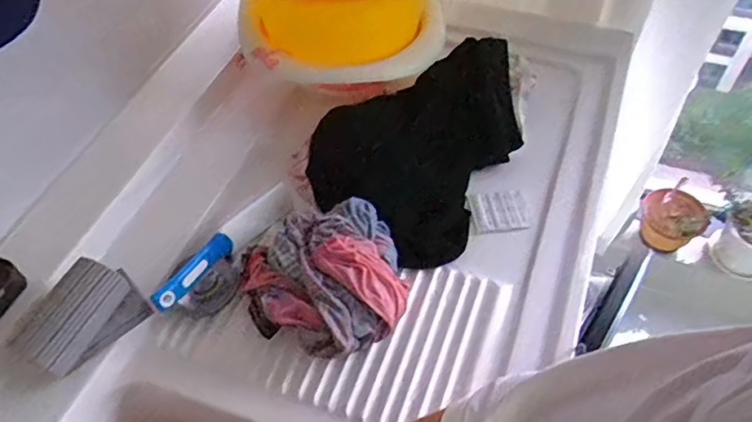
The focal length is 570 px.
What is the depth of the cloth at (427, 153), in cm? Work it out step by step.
Edge pixels: (456, 45), (456, 259)
True span ≈ 25.6 cm
Apparent span = 259 − 45 = 214 px
Depth = focal length × true span ÷ apparent span = 570 × 25.6 ÷ 214 = 68.2 cm
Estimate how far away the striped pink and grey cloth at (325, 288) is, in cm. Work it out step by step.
Edge pixels: (248, 310), (398, 258)
True span ≈ 16.6 cm
Apparent span = √((398 − 248)² + (310 − 258)²) = 159 px
Depth = focal length × true span ÷ apparent span = 570 × 16.6 ÷ 159 = 59.5 cm
